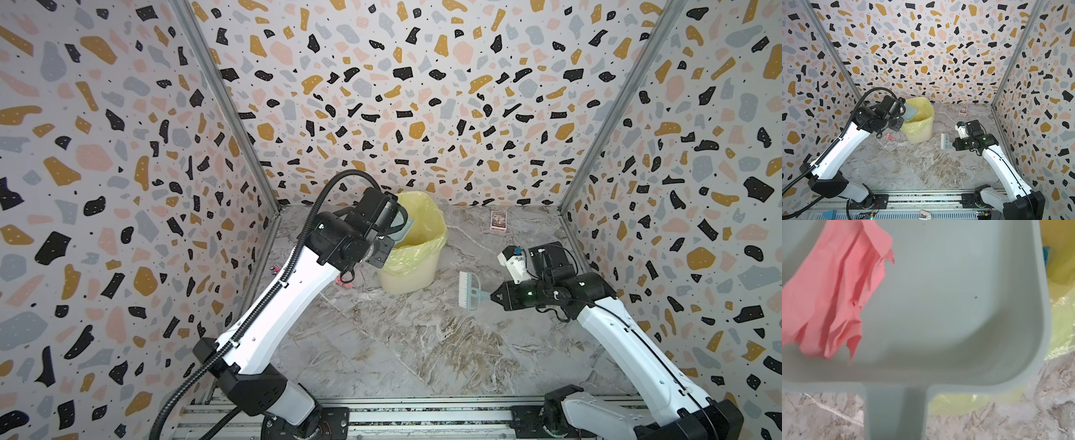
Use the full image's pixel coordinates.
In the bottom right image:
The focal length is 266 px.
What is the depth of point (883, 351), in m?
0.117
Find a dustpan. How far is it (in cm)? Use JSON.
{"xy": [946, 261], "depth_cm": 12.6}
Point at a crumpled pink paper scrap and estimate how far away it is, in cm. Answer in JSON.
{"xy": [832, 282], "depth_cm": 11.6}
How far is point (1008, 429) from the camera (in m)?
0.367
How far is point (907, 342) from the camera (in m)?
0.119
